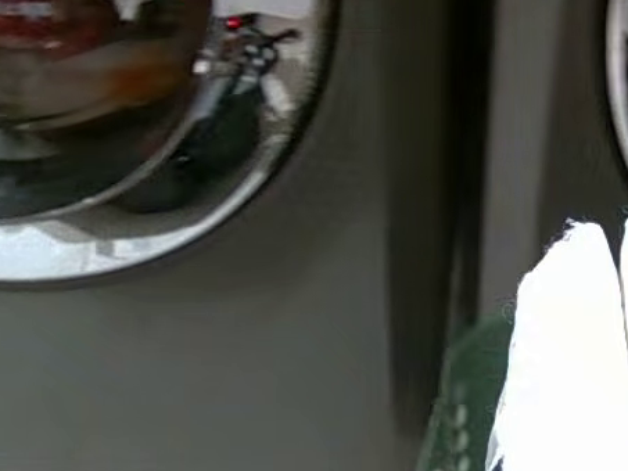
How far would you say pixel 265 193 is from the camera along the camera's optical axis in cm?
70.2

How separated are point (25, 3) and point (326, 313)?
1.026ft

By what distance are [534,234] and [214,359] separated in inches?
12.32

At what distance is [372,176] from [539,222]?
5.06 inches

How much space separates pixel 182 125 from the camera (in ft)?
2.214

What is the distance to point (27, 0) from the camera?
2.106ft

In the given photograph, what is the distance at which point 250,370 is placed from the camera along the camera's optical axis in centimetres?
82.8

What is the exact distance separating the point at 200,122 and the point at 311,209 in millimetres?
102

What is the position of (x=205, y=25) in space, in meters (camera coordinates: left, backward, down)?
(0.064, -0.626, -0.135)

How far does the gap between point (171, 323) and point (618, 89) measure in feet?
1.398

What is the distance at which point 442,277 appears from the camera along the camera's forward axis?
0.770 meters

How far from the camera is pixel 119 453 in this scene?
0.926 m

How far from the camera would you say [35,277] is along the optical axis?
0.772m

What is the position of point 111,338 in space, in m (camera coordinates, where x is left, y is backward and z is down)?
(0.163, -0.822, 0.088)

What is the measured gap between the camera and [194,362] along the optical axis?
0.830m

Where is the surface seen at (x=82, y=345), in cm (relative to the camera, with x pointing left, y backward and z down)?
(18.8, -83.2, 9.5)

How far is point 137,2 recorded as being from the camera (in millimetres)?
631
